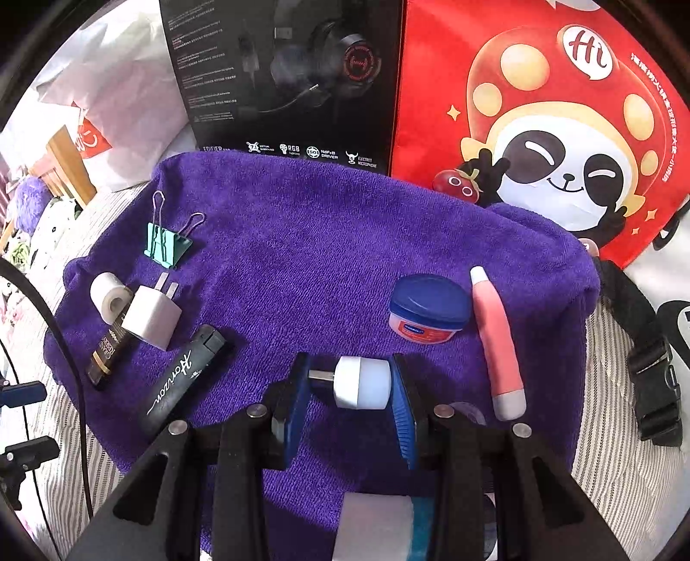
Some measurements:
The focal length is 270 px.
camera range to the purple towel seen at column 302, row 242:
165 millimetres.
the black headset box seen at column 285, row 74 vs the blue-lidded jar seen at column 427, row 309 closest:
The blue-lidded jar.
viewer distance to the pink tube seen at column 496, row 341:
120 millimetres.
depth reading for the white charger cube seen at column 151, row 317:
114 millimetres.
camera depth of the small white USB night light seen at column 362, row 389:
104 millimetres.
